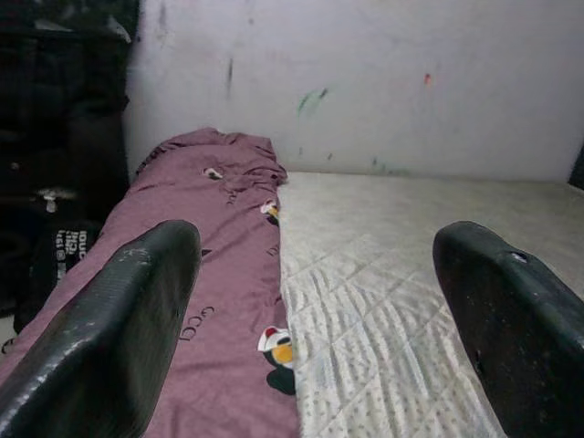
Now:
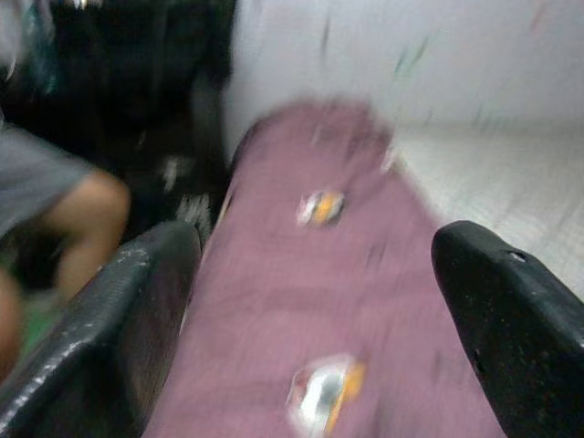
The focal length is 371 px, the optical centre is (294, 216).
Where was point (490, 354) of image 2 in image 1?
on the gripper
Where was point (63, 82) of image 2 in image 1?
out of view
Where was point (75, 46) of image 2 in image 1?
out of view
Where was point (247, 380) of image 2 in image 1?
out of view
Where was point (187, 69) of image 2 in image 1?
[59, 102]
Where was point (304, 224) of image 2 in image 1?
hidden
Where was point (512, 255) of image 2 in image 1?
on the gripper
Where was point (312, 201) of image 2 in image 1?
hidden
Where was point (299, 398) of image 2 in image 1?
out of view
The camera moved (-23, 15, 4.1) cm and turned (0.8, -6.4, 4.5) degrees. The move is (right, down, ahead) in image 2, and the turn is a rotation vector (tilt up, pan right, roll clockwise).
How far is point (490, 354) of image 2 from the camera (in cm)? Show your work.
Match in image 1: it moves with the camera, so can't triangulate
Depth by eye: about 7.5 cm
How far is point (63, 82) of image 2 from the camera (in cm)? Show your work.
Match in image 1: out of view, so can't triangulate
Depth by eye: about 102.2 cm
